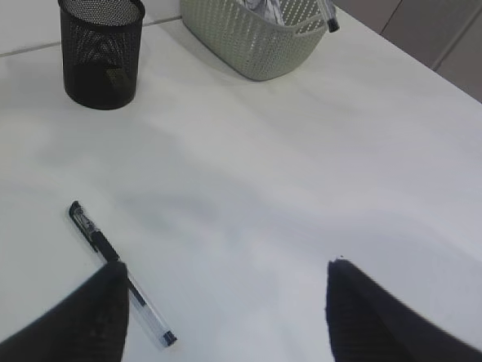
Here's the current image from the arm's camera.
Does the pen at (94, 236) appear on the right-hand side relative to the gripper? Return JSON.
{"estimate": false}
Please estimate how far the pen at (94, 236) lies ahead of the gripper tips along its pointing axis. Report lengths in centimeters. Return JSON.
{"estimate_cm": 20.2}
